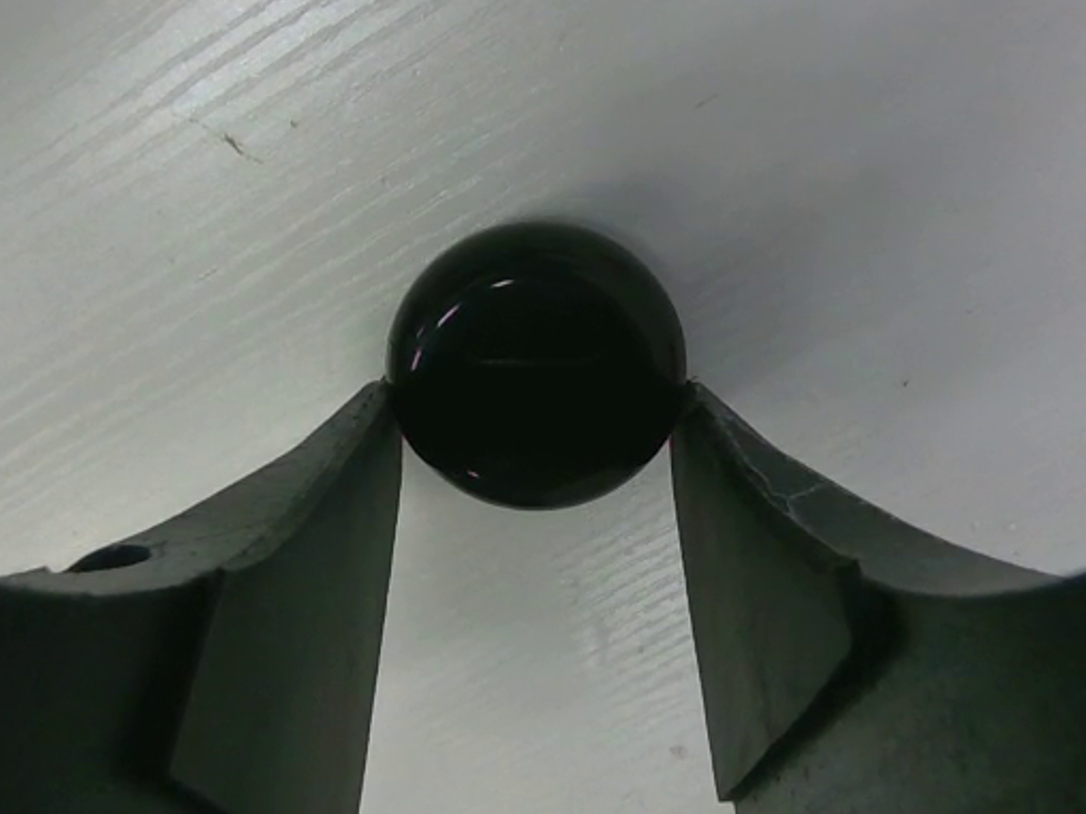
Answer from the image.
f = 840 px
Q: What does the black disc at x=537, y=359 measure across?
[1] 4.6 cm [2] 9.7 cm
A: 1
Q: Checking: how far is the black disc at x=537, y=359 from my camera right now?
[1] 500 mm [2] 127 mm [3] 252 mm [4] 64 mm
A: 2
